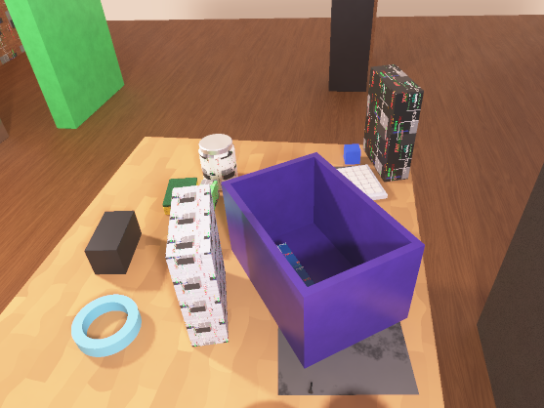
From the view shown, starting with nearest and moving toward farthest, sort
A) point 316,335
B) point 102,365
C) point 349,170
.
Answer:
point 316,335 → point 102,365 → point 349,170

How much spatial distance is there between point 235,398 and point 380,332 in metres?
0.26

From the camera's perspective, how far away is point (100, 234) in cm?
82.1

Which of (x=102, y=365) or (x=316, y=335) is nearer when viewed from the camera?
(x=316, y=335)

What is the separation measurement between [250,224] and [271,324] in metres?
0.18

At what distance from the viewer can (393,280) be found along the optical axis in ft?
2.04

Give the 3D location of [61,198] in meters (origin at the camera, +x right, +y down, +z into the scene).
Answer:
(-1.167, -0.030, 2.316)

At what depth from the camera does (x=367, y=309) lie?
0.64 m

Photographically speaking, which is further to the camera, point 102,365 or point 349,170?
point 349,170

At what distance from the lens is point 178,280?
588 millimetres

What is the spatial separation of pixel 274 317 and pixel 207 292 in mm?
157

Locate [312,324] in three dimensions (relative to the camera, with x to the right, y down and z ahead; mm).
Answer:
(56, 169, 587)

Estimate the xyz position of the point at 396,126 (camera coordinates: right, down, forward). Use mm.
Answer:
(272, -170, 930)

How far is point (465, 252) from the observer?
1.84 metres

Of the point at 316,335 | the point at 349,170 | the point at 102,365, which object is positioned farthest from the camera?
the point at 349,170

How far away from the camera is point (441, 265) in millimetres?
1783

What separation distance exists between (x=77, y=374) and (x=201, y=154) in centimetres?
52.1

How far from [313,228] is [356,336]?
28.2cm

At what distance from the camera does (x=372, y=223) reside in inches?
27.28

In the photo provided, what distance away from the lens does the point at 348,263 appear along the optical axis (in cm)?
81.4

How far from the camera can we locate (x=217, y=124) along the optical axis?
2.91m

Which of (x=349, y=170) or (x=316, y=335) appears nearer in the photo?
(x=316, y=335)

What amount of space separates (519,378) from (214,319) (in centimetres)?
97.6
